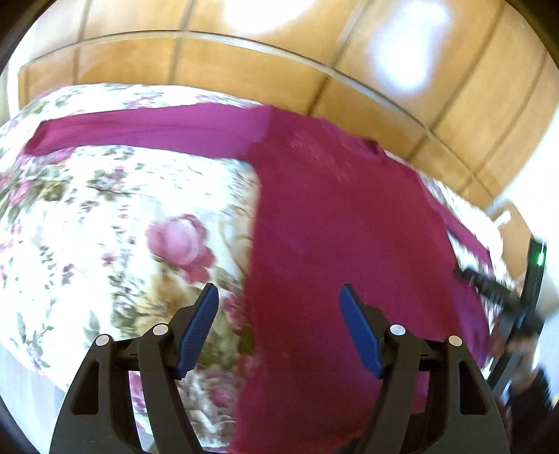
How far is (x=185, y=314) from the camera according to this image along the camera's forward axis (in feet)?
0.260

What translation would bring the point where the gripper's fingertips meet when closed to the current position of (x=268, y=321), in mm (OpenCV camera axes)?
(-8, 32, 18)

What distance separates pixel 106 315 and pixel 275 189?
0.205 metres

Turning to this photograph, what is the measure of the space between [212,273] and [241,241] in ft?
0.142

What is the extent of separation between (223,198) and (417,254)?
0.889 ft

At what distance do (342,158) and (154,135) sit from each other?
29.5 centimetres

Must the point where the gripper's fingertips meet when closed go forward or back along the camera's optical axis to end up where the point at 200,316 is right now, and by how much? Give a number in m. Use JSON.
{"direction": "back", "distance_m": 0.048}

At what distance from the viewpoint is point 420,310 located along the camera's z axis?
0.674 ft

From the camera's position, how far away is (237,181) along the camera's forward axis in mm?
238

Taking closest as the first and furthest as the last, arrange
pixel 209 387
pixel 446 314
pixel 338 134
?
pixel 209 387
pixel 446 314
pixel 338 134

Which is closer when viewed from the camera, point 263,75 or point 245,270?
point 245,270

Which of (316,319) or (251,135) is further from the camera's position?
(251,135)

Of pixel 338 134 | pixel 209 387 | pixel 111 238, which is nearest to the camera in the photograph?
pixel 209 387

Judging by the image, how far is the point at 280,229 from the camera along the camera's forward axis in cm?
20.7

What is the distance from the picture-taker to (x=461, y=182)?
664 mm

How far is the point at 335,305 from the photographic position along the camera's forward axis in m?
0.175

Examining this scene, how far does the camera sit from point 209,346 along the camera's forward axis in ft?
0.399

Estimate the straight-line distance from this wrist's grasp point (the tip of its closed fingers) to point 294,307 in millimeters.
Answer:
43

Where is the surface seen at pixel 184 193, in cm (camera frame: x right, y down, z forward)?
(-9.4, -3.8, 19.8)

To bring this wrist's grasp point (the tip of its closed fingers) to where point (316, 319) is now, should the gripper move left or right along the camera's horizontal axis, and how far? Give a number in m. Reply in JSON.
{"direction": "right", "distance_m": 0.030}

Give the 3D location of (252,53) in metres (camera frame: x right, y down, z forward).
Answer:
(-0.066, -0.427, 0.383)

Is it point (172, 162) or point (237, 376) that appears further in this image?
point (172, 162)

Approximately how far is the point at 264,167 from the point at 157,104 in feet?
0.820

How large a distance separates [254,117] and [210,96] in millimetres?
132

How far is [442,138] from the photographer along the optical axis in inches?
20.67

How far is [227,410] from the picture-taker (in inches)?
3.83

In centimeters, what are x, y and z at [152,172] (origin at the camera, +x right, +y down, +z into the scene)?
(-14.0, -6.4, 20.1)
